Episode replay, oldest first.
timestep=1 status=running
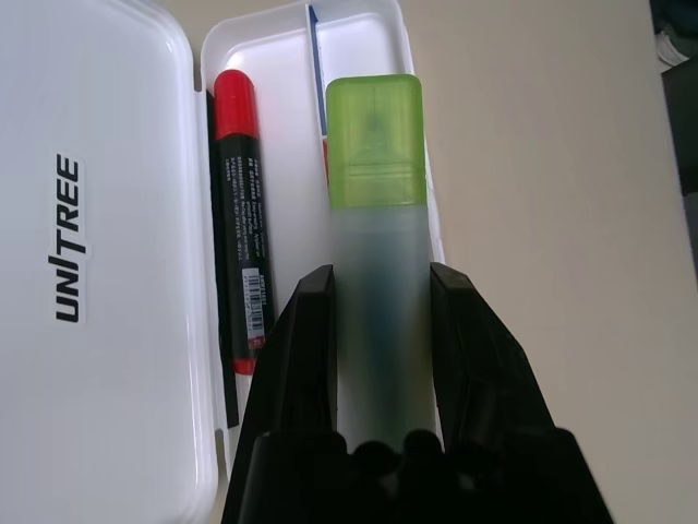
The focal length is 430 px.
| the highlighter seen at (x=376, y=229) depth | 4.1 inches |
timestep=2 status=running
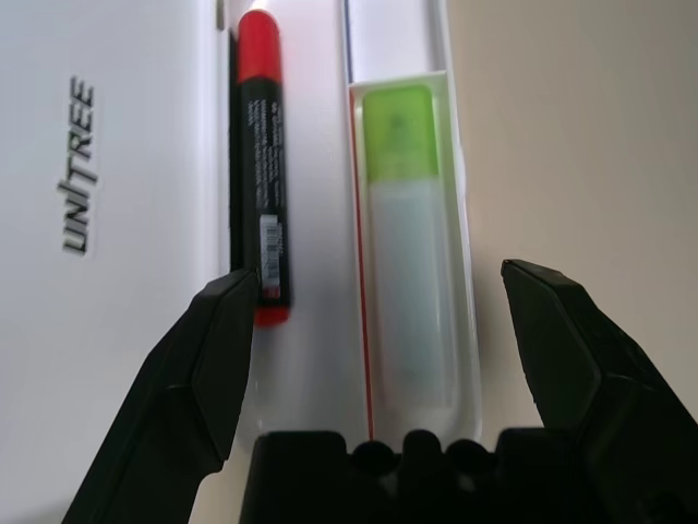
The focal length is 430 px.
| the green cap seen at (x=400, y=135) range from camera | 6.0 inches |
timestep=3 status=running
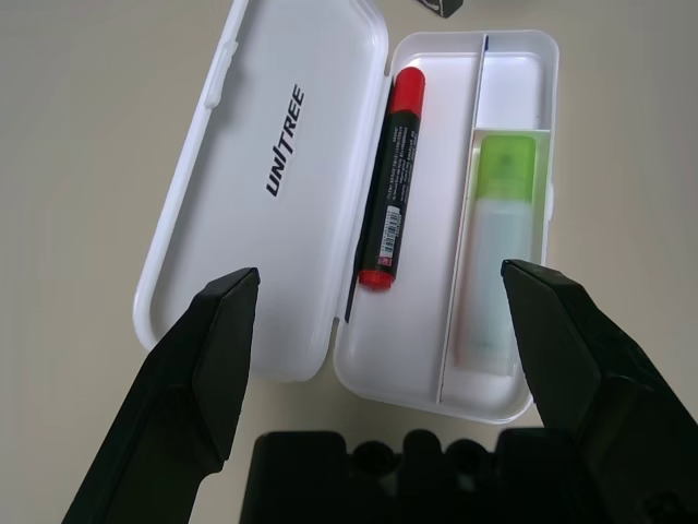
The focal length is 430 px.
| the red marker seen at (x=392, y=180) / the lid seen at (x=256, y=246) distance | 3.0 inches |
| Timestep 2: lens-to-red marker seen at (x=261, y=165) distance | 6.2 inches |
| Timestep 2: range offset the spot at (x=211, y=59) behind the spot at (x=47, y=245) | 1.9 inches |
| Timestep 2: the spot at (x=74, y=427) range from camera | 4.6 inches |
